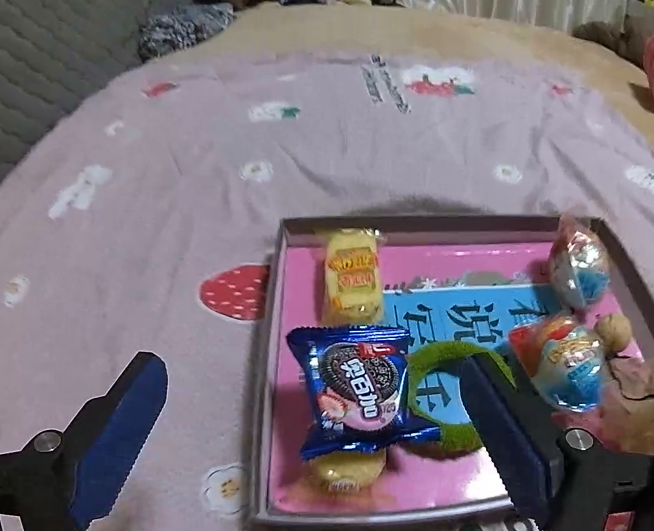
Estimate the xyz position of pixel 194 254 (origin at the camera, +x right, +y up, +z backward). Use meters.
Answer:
(-0.114, 0.009, -0.331)

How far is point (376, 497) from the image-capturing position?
0.655 ft

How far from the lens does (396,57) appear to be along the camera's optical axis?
694 mm

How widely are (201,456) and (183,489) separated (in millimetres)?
25

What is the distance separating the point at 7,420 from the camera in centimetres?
20.3

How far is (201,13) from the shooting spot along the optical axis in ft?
3.312

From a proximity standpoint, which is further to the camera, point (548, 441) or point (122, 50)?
point (122, 50)

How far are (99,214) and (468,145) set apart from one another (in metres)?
0.423

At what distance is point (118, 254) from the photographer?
0.328 metres

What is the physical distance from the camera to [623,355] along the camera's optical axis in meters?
0.246

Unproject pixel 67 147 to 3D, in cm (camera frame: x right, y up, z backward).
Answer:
(-36.3, 16.1, -45.7)

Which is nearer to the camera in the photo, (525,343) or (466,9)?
(525,343)

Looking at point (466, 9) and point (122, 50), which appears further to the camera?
point (466, 9)

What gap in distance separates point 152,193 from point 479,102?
0.477 meters

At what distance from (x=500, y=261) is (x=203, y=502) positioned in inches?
11.39

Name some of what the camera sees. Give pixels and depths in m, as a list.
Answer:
- yellow packet (347, 472): 0.189 m
- tray (262, 385): 0.230 m
- blue cookie packet (358, 399): 0.189 m

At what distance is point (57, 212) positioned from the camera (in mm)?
367

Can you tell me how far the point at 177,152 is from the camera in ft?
1.445
